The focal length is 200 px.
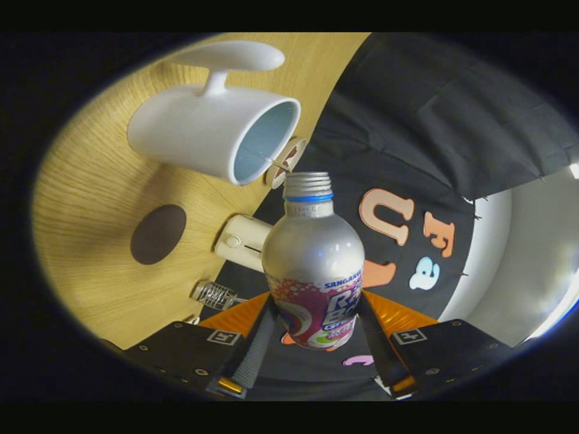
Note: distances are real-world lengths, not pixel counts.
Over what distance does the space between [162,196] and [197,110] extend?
0.390 feet

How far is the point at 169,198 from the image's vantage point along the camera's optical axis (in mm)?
180

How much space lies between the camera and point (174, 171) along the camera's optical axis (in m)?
0.164

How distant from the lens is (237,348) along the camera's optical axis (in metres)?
0.065

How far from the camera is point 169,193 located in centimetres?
17.6

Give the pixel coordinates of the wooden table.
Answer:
(84, 192)

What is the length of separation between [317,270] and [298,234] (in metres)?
0.024

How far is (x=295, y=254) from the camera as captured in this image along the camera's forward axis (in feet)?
0.326

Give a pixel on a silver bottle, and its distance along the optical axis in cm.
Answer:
(312, 265), 9.6 cm

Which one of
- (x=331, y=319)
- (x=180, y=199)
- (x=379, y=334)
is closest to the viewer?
(x=379, y=334)

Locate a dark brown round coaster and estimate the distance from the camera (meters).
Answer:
(158, 233), 0.187 meters

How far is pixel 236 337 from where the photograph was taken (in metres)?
0.072

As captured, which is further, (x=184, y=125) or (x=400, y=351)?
(x=184, y=125)

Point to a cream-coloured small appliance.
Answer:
(243,241)

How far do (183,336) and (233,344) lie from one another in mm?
26

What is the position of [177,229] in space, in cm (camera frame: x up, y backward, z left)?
(-1.6, -22.5, 14.6)

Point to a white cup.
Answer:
(210, 130)

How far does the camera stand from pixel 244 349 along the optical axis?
0.069 meters

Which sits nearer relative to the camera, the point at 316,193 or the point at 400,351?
the point at 400,351

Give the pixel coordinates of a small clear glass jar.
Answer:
[214, 295]

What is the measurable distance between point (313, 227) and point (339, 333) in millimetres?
98

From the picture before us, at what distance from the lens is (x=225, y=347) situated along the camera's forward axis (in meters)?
0.064

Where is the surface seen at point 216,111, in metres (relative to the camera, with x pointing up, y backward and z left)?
(0.063, -0.084, 0.040)
